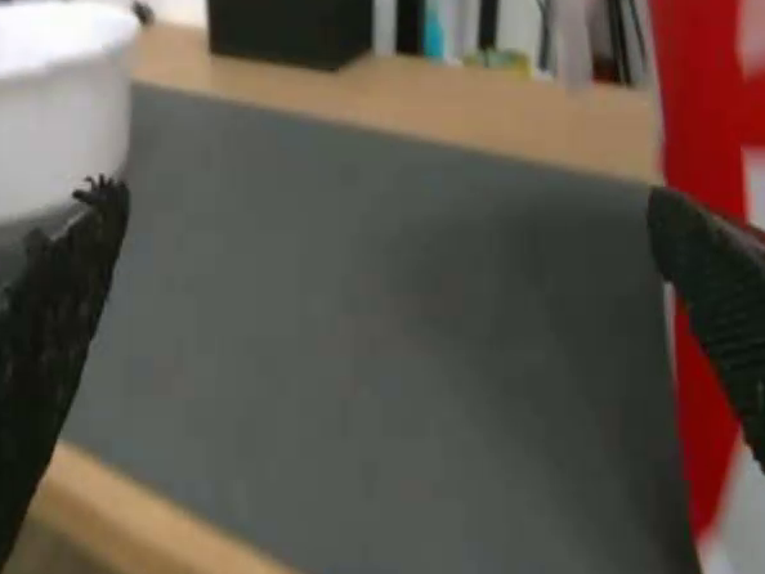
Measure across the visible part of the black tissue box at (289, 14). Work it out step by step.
True span ≈ 22.7 cm
Opposite edges: (207, 14), (372, 15)
Span in pixels = √((372 − 207)² + (15 − 14)²) = 165 px
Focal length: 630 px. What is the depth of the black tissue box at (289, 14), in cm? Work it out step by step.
Distance from the camera = focal length × true span ÷ span in pixels = 630 × 22.7 ÷ 165 = 86.7 cm
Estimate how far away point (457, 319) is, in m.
0.39
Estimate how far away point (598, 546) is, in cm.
26.2
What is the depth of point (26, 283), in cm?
9.3
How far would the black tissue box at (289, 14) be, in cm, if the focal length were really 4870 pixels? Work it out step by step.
Distance from the camera = focal length × true span ÷ span in pixels = 4870 × 22.7 ÷ 165 = 670.0 cm
